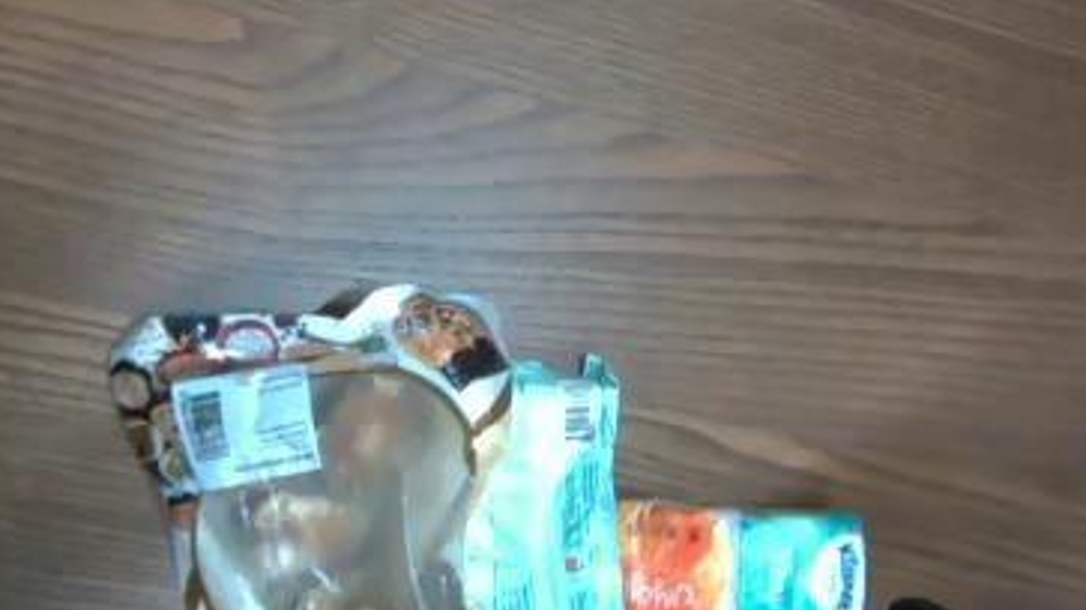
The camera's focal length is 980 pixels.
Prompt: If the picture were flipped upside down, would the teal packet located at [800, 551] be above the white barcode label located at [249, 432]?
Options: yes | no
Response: yes

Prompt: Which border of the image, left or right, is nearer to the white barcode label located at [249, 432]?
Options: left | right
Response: left

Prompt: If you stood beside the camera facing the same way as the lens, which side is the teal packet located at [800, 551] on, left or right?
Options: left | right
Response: right

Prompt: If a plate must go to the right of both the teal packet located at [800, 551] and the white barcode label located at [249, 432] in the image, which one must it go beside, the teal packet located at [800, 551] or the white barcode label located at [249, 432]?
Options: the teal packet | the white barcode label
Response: the teal packet

